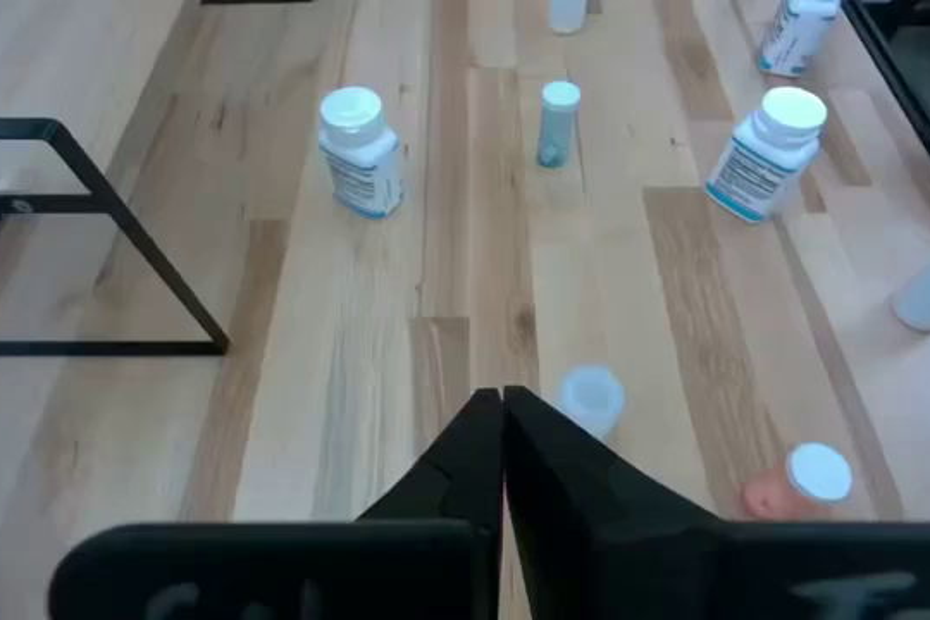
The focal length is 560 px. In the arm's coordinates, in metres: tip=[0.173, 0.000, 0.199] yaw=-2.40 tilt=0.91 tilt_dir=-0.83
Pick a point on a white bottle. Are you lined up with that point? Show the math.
White bottle: at (770, 152)
Where the gripper would land if lowered vertically: (473, 571)
Offset right in the picture ≈ 0.196 m
Offset up in the picture ≈ 0.236 m
Picture right, in the arm's axes = (cos(yaw), sin(yaw)) = (cos(-2.40), sin(-2.40)) = (-0.737, -0.675)
Picture up, in the arm's axes = (-sin(yaw), cos(yaw)) = (0.675, -0.737)
Move = offset right × picture right + offset up × picture up = 0.196 × (-0.737, -0.675) + 0.236 × (0.675, -0.737) = (0.015, -0.306) m
New position = tip + move = (0.173, 0.000) + (0.015, -0.306) = (0.188, -0.306) m
Distance to move = √(0.015² + (-0.306)²) = 0.306 m
Lined up (within 0.02 m)? 0.306 ≥ 0.02, so no
